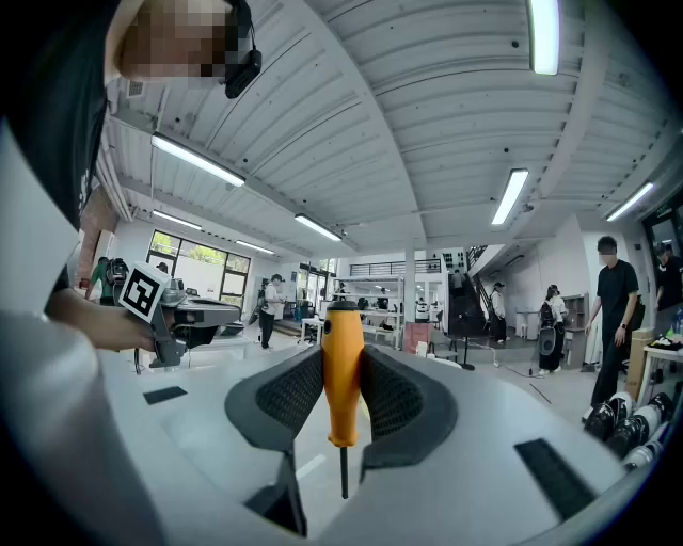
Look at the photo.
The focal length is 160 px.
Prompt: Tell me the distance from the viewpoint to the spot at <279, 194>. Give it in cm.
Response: ~253.9 centimetres.

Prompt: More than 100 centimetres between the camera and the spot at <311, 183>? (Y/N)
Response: Y.

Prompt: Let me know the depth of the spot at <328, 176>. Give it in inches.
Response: ~83.9 inches.

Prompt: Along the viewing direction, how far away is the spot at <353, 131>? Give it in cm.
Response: ~140.4 centimetres.

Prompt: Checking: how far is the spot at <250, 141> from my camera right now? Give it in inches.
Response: ~59.0 inches.

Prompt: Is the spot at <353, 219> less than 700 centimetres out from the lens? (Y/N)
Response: Y.

